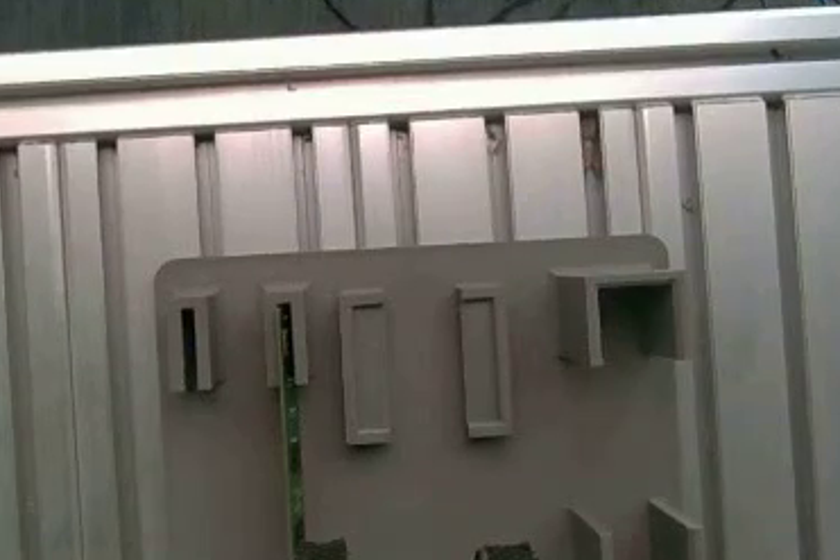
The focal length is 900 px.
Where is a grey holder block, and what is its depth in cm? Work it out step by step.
Position in the image: (648, 302)
Edges: (557, 319), (681, 309)
Apparent span = sqrt((681 - 557)^2 + (319 - 309)^2) = 124 px
Actual span: about 4.7 cm
Distance = focal length * actual span / apparent span = 900 * 4.7 / 124 = 34.1 cm
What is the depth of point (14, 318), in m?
0.36
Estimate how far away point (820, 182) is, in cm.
37.5
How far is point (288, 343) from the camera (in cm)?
33.9
